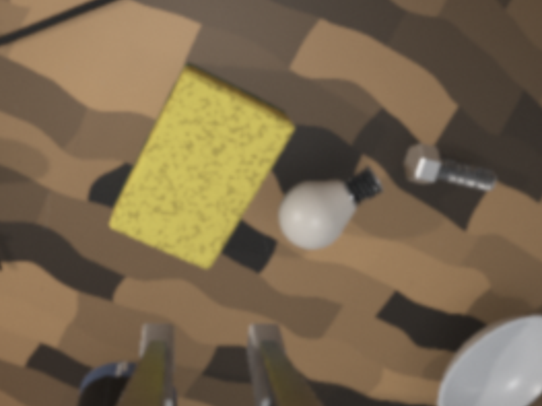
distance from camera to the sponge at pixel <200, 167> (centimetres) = 23.5
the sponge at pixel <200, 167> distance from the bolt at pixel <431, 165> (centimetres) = 11.9
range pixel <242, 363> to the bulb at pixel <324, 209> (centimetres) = 13.5
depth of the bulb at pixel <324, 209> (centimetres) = 24.7
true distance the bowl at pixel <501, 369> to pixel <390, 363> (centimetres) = 10.1
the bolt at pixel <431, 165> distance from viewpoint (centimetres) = 26.0
